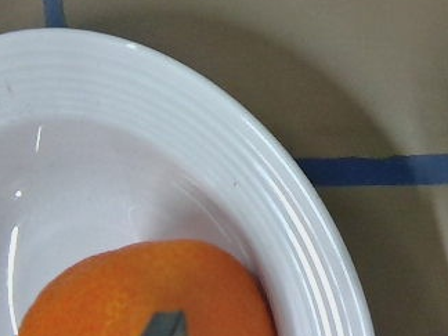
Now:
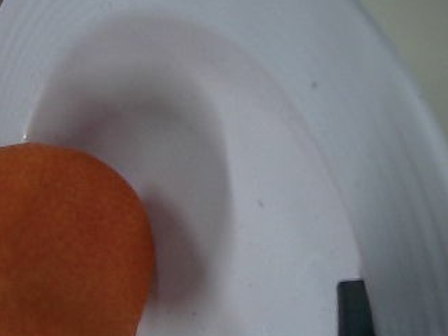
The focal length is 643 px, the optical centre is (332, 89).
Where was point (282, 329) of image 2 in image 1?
out of view
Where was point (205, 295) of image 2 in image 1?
out of view
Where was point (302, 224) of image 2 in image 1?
out of view
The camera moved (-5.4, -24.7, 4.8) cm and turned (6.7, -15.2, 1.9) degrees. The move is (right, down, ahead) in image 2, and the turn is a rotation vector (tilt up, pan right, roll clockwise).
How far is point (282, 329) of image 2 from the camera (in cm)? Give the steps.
In image 1: out of view, so can't triangulate
Depth by eye ≈ 15.7 cm
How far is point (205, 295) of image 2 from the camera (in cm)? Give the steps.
In image 1: out of view, so can't triangulate
Depth by eye ≈ 17.2 cm
